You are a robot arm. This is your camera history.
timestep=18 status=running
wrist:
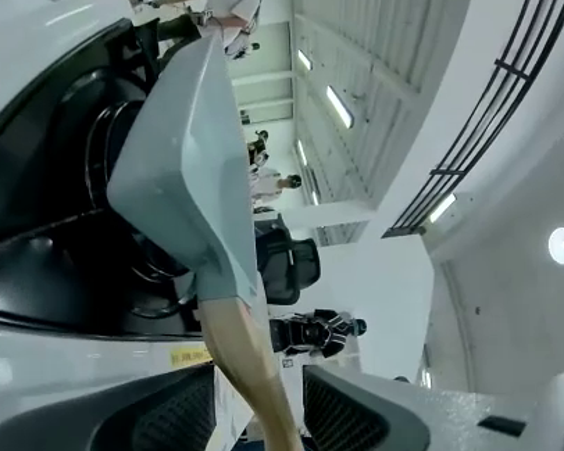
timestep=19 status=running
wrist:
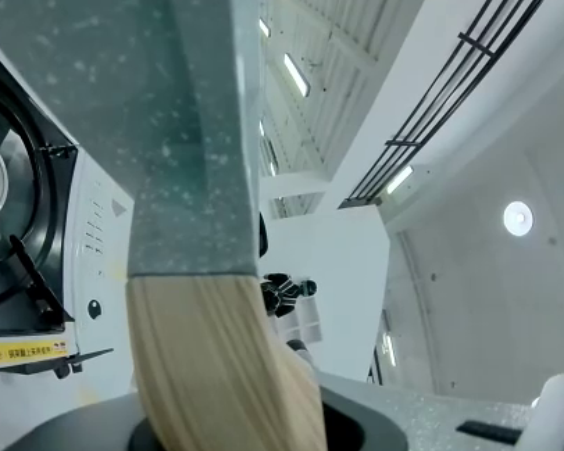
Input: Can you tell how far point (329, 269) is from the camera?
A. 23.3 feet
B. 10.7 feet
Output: B. 10.7 feet
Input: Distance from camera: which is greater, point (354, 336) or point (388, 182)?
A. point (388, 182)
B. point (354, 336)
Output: A. point (388, 182)
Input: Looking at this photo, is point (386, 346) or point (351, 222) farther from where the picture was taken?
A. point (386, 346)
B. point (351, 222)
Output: A. point (386, 346)
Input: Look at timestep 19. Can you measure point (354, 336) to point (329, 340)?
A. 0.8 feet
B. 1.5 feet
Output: B. 1.5 feet
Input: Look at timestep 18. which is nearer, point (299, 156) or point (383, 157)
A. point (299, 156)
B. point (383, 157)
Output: B. point (383, 157)
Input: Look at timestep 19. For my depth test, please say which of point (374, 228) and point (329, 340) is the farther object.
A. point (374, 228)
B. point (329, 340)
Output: A. point (374, 228)
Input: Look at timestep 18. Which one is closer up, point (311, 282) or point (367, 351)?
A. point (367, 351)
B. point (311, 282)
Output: B. point (311, 282)
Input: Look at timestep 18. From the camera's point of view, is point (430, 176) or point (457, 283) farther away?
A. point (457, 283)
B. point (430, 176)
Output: A. point (457, 283)
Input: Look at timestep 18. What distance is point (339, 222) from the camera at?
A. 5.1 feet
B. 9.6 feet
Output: B. 9.6 feet
